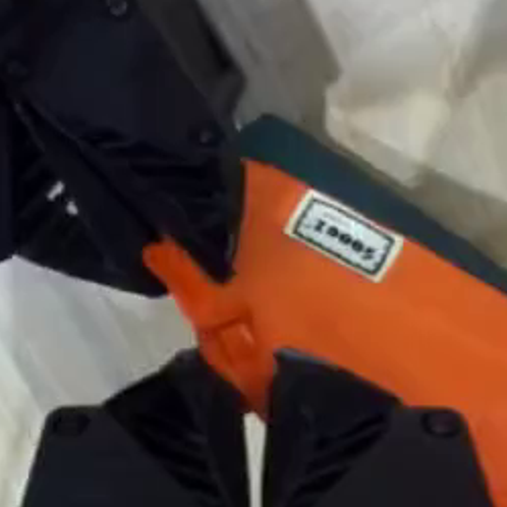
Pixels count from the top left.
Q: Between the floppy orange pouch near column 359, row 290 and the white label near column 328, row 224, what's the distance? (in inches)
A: 1.0in
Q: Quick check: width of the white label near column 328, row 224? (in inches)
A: 0.7in
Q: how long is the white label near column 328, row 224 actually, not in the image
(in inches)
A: 1.4in
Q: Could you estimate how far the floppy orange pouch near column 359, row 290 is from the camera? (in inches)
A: 9.6in
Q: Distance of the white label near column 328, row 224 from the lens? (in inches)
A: 9.8in
